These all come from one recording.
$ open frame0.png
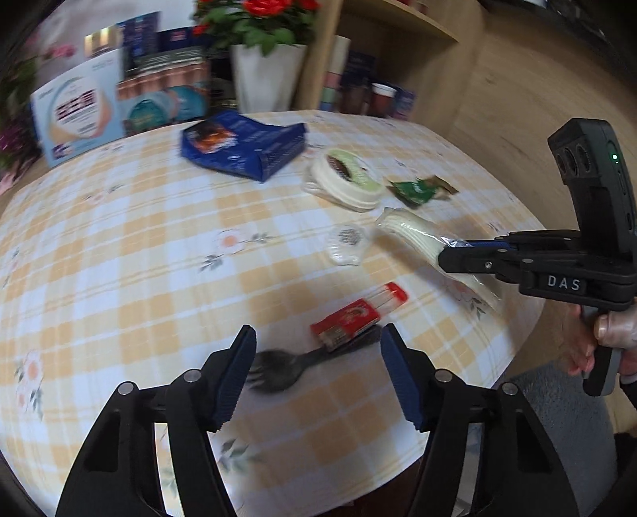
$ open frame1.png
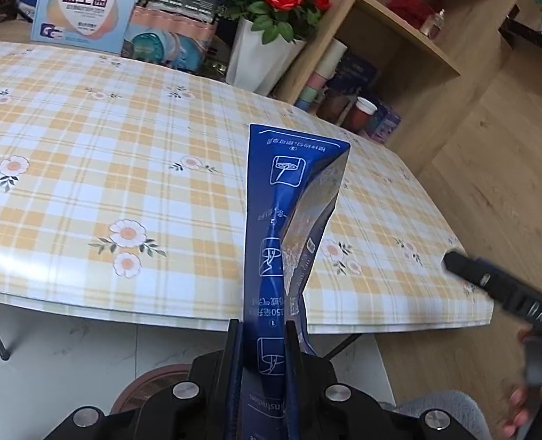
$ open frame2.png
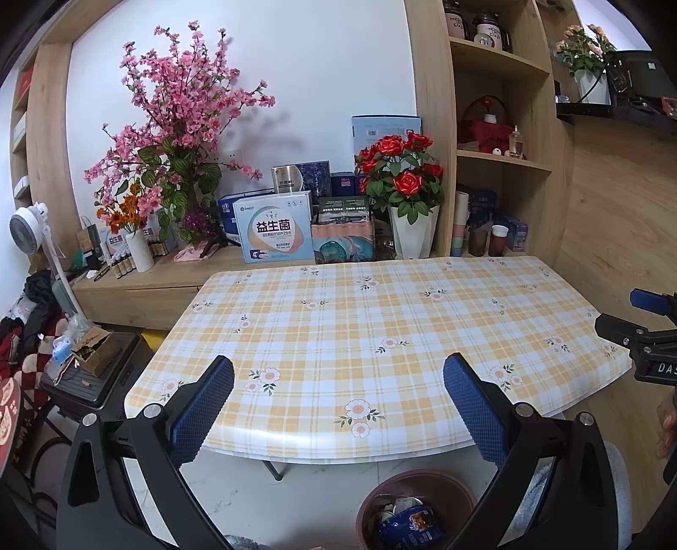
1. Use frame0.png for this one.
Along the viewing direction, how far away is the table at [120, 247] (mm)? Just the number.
179
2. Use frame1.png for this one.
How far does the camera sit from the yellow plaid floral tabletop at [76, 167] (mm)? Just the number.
338
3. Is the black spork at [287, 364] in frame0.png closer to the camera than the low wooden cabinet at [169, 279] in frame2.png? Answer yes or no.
yes
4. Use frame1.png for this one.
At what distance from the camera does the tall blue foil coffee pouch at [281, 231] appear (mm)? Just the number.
122
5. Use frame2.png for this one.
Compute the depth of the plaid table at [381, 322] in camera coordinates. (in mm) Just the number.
560
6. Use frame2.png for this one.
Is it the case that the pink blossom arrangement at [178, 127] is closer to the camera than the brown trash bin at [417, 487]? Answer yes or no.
no
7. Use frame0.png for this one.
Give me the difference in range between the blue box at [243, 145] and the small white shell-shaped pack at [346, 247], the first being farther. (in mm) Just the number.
83
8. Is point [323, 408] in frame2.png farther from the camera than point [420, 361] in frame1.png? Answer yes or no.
no
